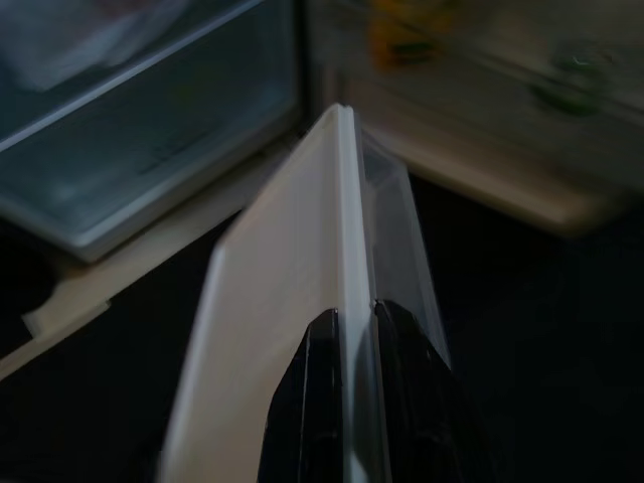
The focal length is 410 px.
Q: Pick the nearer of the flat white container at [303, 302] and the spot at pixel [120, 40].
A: Weighing the flat white container at [303, 302] against the spot at pixel [120, 40] for camera distance, the nearer is the flat white container at [303, 302].
